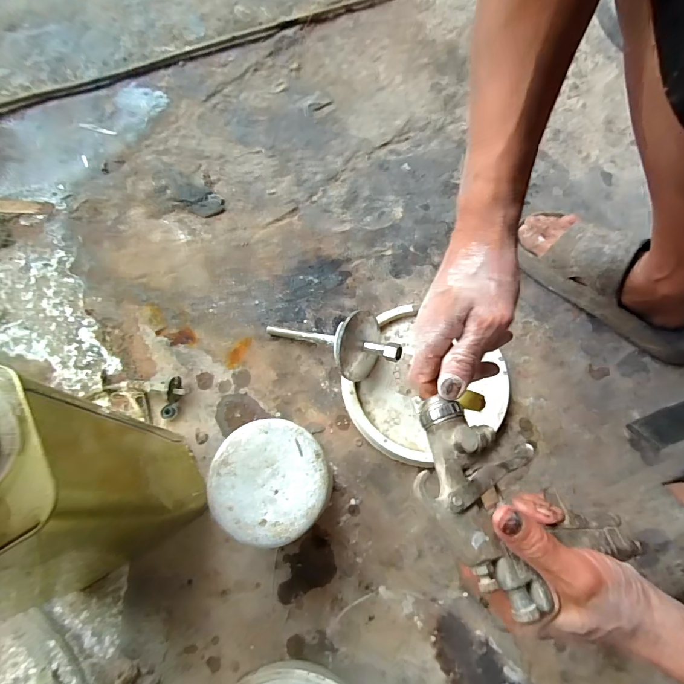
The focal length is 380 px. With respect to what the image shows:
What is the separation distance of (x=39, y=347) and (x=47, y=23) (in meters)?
0.659

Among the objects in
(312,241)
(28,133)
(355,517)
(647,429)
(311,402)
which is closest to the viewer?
(647,429)

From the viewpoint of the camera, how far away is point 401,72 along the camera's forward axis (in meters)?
0.684

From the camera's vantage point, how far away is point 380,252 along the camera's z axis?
55.1cm

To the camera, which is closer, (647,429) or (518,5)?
(518,5)

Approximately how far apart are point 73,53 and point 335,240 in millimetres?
636

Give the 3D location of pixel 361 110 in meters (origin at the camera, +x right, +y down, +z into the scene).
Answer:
(0.033, -0.398, 0.649)

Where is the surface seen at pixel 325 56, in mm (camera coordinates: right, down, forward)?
(-30, -533, 704)

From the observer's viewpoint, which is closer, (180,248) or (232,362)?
(232,362)

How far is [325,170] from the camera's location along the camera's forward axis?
2.003 ft

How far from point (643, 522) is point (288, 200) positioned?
23.13 inches

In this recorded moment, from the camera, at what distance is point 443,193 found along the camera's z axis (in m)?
0.587

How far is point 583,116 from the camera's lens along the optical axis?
63.9 cm

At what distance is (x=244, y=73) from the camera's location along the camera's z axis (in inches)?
27.43

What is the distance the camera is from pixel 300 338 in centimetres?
49.5

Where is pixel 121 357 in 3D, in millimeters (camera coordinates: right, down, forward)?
(-290, 20, 496)

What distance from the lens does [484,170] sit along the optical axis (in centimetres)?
25.7

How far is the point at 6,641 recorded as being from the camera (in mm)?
385

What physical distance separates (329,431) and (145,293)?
324mm

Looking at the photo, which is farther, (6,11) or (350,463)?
(6,11)

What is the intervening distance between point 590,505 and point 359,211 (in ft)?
1.584

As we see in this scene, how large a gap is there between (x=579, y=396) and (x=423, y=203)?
1.141 feet

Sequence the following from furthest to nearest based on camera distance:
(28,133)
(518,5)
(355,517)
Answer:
(28,133) → (355,517) → (518,5)
